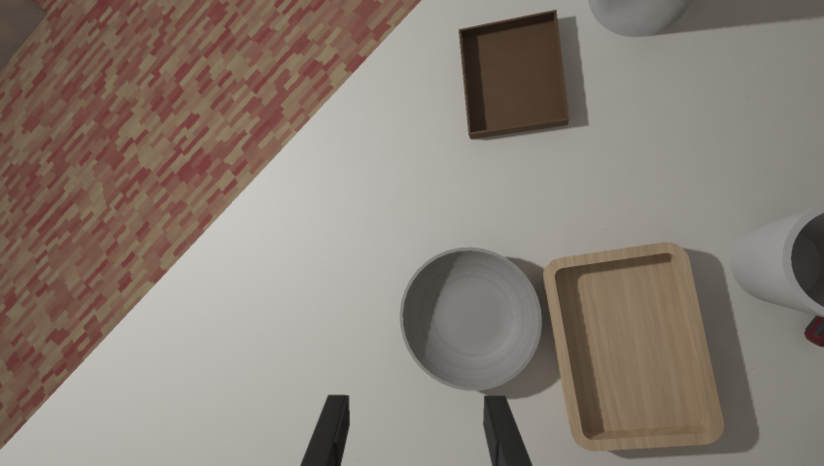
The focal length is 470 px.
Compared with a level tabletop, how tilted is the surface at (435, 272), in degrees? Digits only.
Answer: 48
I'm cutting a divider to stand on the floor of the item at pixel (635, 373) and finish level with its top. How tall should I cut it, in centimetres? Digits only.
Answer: 1.9
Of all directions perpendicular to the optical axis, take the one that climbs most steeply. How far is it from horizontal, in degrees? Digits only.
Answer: 14
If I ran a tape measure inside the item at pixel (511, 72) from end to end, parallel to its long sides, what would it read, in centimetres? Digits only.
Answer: 10.0
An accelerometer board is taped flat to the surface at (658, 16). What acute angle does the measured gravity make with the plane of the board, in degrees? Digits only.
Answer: 0
